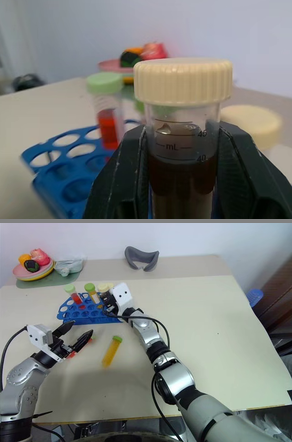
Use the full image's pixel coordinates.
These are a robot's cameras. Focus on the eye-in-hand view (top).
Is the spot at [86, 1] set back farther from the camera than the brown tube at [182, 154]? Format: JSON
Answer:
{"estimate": true}
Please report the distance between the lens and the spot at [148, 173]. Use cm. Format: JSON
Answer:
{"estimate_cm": 8.2}
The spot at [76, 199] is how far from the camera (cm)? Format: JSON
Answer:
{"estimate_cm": 17.5}
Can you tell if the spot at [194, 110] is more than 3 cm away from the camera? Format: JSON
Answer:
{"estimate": true}
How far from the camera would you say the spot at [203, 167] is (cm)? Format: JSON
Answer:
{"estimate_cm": 7.6}
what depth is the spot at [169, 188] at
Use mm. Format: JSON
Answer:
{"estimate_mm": 79}
